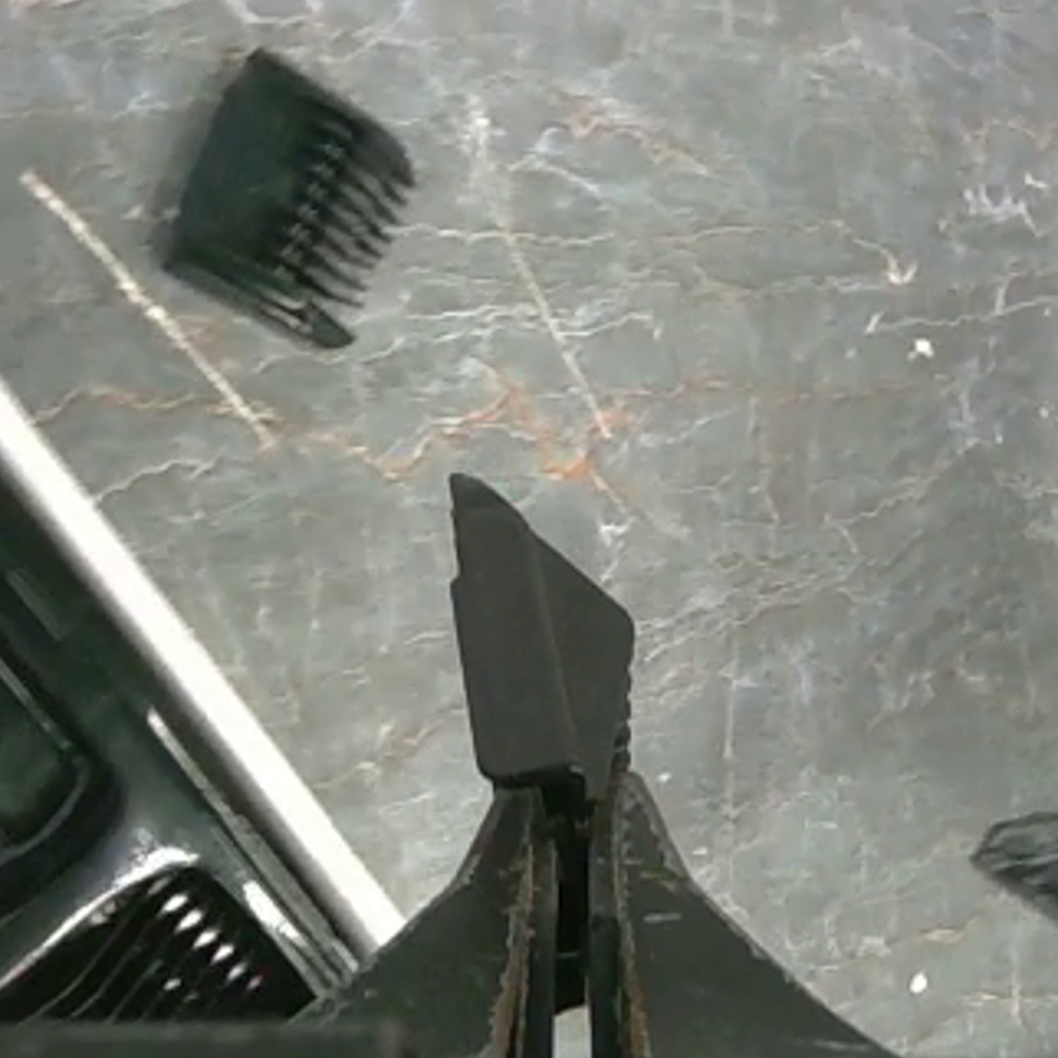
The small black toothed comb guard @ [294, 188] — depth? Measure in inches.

Approximately 10.3 inches

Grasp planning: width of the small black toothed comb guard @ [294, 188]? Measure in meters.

Approximately 0.044 meters

